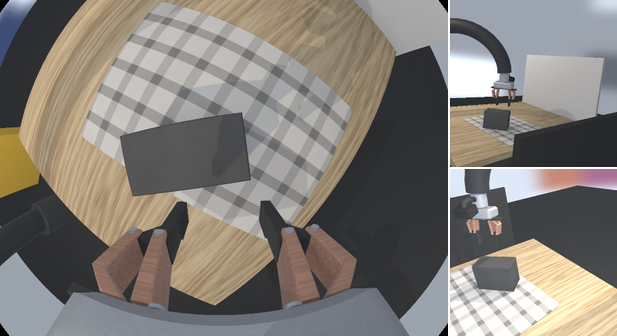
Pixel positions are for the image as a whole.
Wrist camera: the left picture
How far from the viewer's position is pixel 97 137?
223 millimetres

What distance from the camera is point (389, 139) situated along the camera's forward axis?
414mm

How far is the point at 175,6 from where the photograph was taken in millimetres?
186

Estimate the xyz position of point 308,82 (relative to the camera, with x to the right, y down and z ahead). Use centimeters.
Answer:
(13.2, -13.3, 22.0)

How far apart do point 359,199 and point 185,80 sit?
613 millimetres

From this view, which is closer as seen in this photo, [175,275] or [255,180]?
[255,180]

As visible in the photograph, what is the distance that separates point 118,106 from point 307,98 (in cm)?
29.3

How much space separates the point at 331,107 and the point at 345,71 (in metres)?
0.091

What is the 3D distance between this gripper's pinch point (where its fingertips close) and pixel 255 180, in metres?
0.137

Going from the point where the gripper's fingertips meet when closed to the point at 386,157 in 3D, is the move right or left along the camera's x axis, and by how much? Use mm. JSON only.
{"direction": "right", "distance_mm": 577}

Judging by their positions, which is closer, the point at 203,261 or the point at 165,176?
the point at 165,176

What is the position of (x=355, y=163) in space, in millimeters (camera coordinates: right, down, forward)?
(539, -19, 551)

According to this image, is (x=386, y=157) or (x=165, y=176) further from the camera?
(x=386, y=157)

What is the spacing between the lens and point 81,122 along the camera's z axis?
8.61 inches

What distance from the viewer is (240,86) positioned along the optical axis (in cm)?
22.0

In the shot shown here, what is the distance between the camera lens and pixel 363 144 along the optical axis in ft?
1.812

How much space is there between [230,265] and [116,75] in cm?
38.4

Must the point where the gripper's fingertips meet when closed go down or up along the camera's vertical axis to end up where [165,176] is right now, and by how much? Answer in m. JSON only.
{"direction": "up", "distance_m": 0.023}

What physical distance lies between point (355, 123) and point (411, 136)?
413mm

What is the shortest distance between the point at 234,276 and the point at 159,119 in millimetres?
307

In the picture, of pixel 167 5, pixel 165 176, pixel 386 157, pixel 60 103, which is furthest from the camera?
pixel 386 157

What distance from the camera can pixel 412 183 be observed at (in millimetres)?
266

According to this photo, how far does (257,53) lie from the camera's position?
0.210 m

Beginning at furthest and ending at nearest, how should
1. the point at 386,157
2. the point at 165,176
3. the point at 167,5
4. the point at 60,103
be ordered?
the point at 386,157
the point at 60,103
the point at 167,5
the point at 165,176

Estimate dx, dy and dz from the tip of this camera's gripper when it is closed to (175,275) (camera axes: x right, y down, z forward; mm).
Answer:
(-96, 181, 162)

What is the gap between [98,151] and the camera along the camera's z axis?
0.230 m

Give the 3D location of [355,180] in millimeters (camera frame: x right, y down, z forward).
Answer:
(499, 46, 505)
